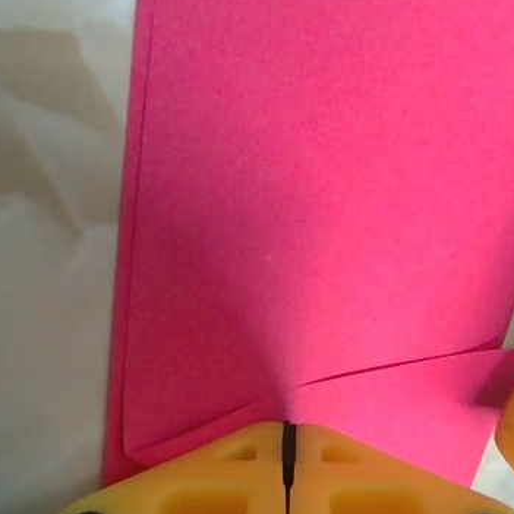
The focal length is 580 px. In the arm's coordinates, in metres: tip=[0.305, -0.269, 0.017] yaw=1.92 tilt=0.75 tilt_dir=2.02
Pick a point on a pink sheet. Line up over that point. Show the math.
Pink sheet: pixel (360, 56)
Where the gripper would land: (278, 445)
Offset right in the picture ~ 0.015 m
Offset up in the picture ~ 0.061 m
Picture right, in the arm's axes = (cos(yaw), sin(yaw)) = (cos(1.92), sin(1.92)) = (-0.342, 0.940)
Picture up, in the arm's axes = (-sin(yaw), cos(yaw)) = (-0.940, -0.342)
Move = offset right * picture right + offset up * picture up = 0.015 * (-0.342, 0.940) + 0.061 * (-0.940, -0.342) = (-0.062, -0.007) m
Goal = tip + move = (0.305, -0.269) + (-0.062, -0.007) = (0.243, -0.276) m
Length of the move = sqrt((-0.062)**2 + (-0.007)**2) = 0.062 m
Lined up already (within 0.02 m)? 0.062 >= 0.02, so no
